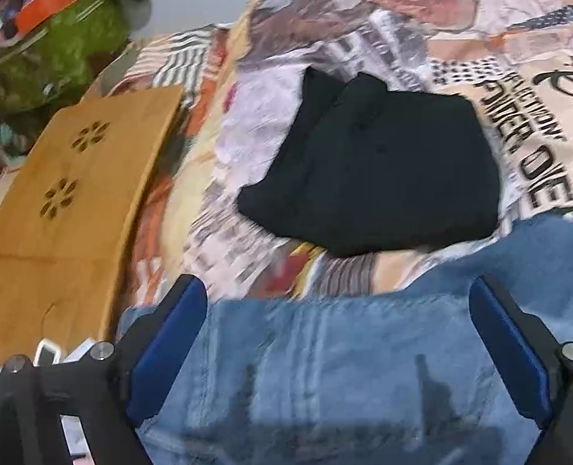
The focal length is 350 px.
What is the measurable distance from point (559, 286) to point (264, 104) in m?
0.379

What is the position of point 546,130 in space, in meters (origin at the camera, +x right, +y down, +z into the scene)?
(0.265, -0.098, 0.276)

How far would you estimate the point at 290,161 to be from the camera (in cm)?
36.9

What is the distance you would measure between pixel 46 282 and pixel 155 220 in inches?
6.97

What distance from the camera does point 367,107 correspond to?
0.399 m

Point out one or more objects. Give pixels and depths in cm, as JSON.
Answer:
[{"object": "green bag", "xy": [52, 56], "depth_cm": 90.0}, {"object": "folded black garment", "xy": [376, 170], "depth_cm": 35.9}, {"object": "wooden board", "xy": [69, 204], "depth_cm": 43.8}, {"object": "printed bedspread", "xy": [450, 33], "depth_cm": 43.0}]

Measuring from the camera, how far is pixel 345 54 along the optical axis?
1.491 feet

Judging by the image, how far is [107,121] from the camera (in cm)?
53.4

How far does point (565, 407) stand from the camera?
0.048m

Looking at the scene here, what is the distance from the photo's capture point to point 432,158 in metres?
0.347

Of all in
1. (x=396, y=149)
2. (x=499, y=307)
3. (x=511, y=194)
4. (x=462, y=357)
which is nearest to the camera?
(x=499, y=307)

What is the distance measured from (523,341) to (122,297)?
413 mm

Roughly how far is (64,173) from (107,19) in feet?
3.249

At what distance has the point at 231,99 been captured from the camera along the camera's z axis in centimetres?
45.0

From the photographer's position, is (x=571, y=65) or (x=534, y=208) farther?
(x=571, y=65)

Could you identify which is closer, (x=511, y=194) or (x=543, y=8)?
(x=511, y=194)

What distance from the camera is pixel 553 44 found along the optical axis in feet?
1.203

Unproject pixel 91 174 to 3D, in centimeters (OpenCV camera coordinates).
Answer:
(-29.4, -7.5, 46.3)
